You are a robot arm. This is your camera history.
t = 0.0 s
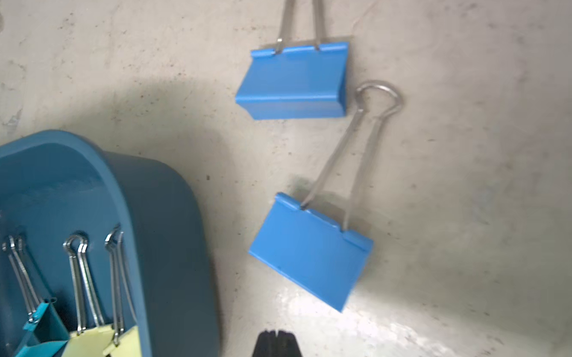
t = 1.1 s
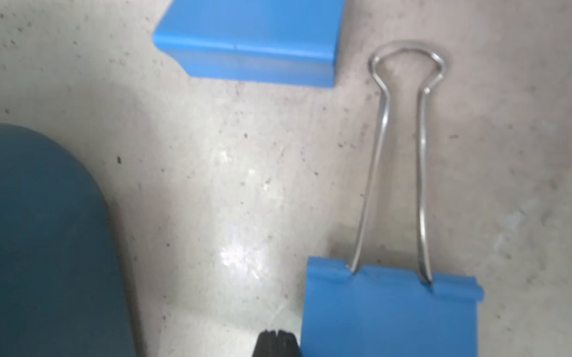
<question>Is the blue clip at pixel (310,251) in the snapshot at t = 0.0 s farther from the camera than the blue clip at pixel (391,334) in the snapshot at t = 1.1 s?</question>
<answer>yes</answer>
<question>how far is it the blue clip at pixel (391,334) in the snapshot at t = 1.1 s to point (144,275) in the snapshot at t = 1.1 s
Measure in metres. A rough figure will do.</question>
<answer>about 0.10 m</answer>
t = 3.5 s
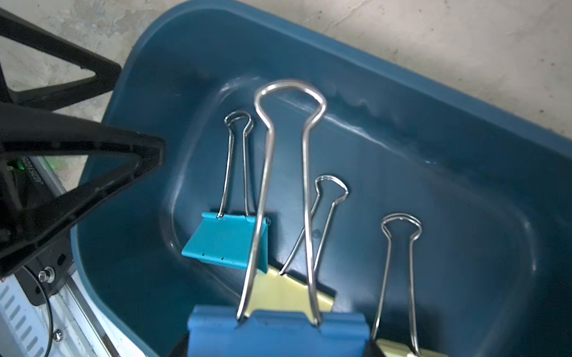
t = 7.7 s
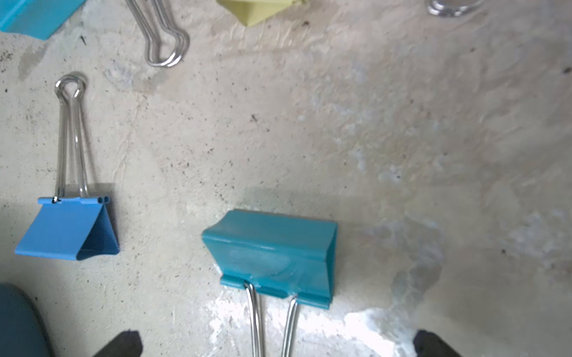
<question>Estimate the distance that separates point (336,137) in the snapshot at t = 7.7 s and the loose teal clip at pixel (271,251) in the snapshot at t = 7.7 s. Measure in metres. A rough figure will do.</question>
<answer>about 0.05 m</answer>
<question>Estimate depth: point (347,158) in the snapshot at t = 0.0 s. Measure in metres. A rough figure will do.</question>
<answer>about 0.15 m</answer>
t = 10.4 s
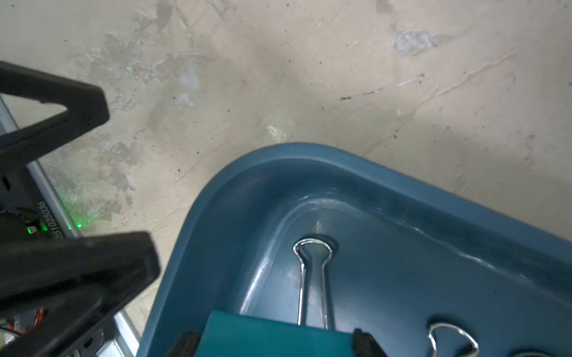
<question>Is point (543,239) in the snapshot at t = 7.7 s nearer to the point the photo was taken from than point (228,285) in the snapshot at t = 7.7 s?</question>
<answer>yes</answer>
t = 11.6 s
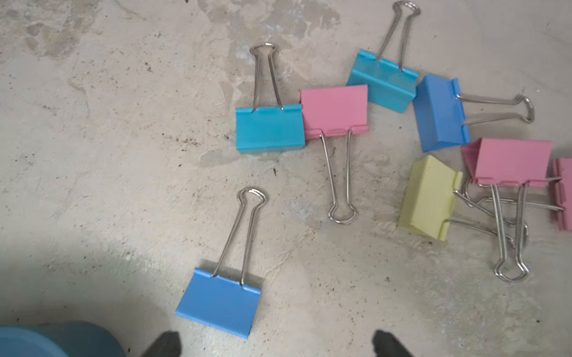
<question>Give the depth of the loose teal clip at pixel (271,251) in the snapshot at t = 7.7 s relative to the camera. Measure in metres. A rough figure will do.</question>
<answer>about 0.11 m</answer>
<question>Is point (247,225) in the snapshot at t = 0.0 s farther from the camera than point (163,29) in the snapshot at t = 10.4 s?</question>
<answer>no</answer>
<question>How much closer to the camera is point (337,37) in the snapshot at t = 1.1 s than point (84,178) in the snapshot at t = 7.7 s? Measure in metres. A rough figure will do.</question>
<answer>0.08 m</answer>
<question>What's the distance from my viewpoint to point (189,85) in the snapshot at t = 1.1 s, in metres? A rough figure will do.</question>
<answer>about 0.11 m</answer>
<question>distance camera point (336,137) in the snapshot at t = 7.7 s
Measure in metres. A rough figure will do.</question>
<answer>about 0.12 m</answer>
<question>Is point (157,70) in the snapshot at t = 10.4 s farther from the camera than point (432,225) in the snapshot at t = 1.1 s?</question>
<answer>yes</answer>
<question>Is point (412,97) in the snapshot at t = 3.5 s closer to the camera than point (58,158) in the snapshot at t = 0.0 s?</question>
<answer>yes</answer>
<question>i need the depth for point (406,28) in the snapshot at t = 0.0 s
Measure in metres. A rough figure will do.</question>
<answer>about 0.14 m</answer>
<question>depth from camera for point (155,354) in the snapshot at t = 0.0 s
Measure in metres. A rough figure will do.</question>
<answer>about 0.11 m</answer>
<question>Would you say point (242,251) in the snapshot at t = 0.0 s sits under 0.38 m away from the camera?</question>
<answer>yes</answer>
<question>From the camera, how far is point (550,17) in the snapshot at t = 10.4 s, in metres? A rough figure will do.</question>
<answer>about 0.14 m</answer>
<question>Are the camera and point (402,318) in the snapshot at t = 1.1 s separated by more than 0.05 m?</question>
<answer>yes</answer>
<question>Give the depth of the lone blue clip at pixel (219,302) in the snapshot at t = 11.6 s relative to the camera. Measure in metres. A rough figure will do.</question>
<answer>about 0.19 m</answer>
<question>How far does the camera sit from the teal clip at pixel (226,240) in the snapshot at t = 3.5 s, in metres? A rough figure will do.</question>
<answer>about 0.18 m</answer>
